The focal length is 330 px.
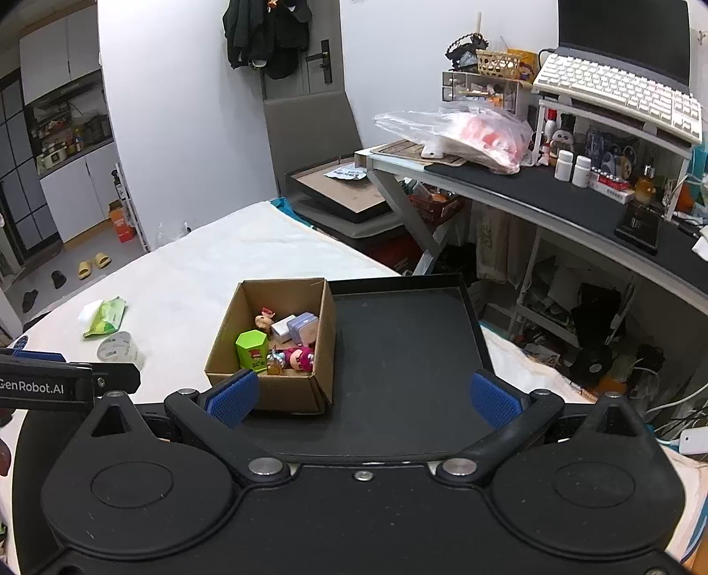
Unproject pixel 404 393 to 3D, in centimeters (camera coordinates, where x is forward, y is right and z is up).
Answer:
(46.6, 5.8, -15.0)

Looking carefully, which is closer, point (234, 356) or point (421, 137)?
point (234, 356)

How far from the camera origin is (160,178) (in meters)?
1.49

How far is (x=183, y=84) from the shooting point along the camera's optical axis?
1.31 meters

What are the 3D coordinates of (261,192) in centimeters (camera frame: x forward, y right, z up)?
(196.0, -65.7, 63.2)

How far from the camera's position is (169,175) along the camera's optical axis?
1519 mm

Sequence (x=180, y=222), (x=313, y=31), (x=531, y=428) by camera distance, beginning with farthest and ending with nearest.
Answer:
(x=180, y=222) → (x=313, y=31) → (x=531, y=428)

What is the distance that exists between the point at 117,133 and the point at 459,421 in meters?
1.91

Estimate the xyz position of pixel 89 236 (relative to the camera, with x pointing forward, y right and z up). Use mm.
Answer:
(2086, -2384, 478)

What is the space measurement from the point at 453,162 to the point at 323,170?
0.67 metres

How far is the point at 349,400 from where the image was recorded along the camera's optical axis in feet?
1.52

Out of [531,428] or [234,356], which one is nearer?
[531,428]

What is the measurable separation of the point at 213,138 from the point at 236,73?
410mm

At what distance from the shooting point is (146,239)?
1588 millimetres

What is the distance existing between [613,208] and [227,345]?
682 mm

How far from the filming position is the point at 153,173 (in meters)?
1.46

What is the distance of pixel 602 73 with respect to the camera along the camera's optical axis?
1.317 ft

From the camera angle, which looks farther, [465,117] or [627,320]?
[627,320]

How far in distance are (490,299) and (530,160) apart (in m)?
0.67

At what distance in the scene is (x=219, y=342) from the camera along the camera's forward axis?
1.448 feet

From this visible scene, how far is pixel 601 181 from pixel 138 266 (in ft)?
3.82

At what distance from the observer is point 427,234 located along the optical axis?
3.063ft

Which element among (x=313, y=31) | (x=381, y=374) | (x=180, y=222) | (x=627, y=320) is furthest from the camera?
(x=180, y=222)
